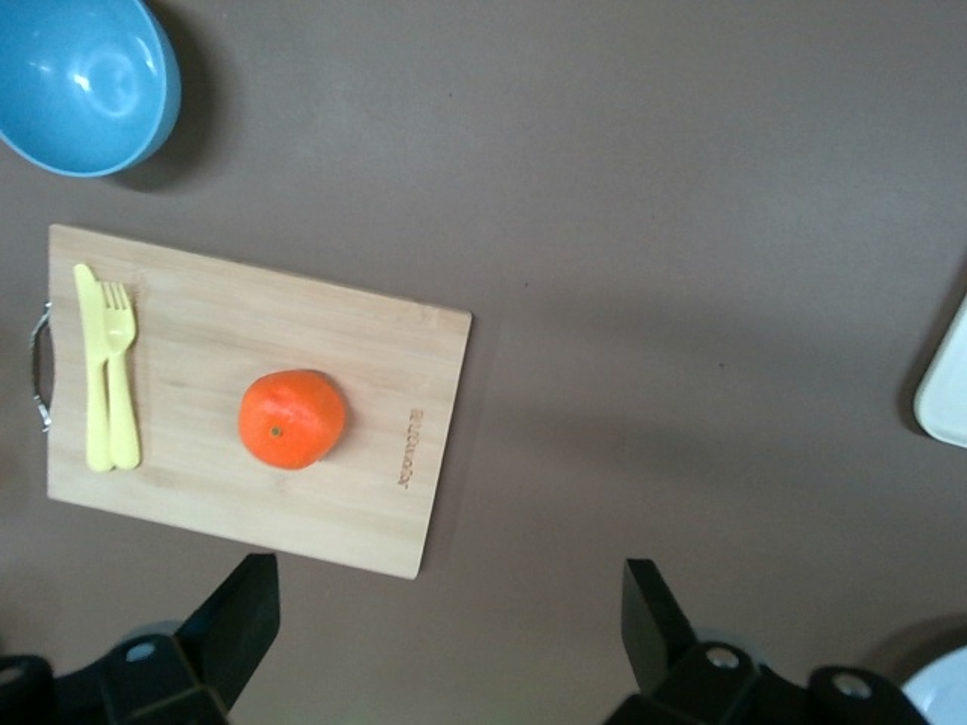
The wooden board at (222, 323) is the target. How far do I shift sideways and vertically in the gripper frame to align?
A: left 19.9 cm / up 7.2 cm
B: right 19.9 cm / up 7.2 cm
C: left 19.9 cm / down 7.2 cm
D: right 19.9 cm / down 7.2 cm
A

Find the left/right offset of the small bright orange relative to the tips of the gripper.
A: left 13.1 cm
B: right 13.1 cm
A

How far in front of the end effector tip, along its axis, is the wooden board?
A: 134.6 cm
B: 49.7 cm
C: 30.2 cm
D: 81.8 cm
C

